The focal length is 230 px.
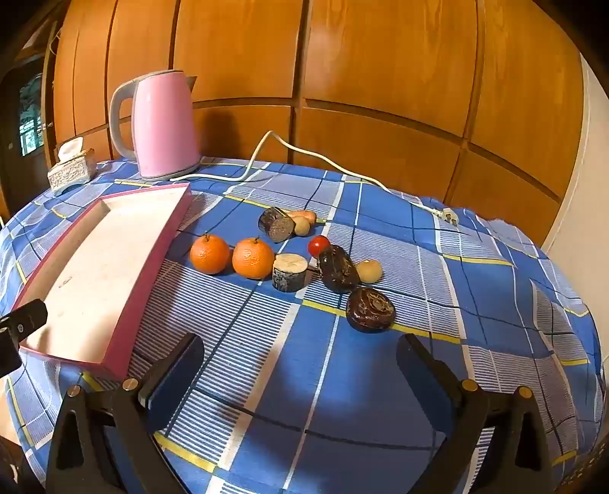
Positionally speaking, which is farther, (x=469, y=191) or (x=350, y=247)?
(x=469, y=191)

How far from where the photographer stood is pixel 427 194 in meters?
0.468

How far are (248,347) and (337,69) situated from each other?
0.519 metres

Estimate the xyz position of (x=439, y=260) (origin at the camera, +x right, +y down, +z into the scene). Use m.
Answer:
(0.196, -0.007, 0.286)

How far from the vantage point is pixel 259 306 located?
0.199 metres

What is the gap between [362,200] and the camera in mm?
391

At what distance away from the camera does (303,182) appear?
43.0cm

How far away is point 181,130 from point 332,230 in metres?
0.364

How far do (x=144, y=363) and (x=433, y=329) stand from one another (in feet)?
0.830

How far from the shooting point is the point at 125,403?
5.0 cm

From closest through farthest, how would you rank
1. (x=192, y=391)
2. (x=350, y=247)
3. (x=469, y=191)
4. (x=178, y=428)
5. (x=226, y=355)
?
(x=178, y=428) → (x=192, y=391) → (x=226, y=355) → (x=350, y=247) → (x=469, y=191)

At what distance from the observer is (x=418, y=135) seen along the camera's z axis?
39.7 cm

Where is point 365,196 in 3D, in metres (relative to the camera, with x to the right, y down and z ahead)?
(0.119, -0.123, 0.395)

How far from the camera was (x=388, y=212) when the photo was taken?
0.363 m

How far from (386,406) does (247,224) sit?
258 mm

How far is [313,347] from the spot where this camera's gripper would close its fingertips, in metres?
0.052

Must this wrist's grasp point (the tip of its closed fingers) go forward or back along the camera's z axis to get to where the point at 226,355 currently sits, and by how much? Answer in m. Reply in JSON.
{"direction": "forward", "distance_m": 0.028}

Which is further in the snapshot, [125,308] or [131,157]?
[131,157]

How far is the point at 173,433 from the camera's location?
103mm

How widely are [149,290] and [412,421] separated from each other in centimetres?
24.3

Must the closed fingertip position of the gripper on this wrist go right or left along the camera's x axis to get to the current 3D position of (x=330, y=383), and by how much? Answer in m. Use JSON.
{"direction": "right", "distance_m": 0.021}

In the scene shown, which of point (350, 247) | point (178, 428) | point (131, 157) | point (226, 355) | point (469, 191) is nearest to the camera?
point (178, 428)

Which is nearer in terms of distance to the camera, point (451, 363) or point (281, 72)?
point (451, 363)

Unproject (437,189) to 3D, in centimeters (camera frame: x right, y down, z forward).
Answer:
(31.9, -17.6, 45.1)

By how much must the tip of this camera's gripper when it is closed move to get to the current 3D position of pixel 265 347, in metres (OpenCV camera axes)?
(-0.027, 0.025, 0.039)

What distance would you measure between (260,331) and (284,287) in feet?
0.164

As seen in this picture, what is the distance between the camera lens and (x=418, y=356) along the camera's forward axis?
0.082m
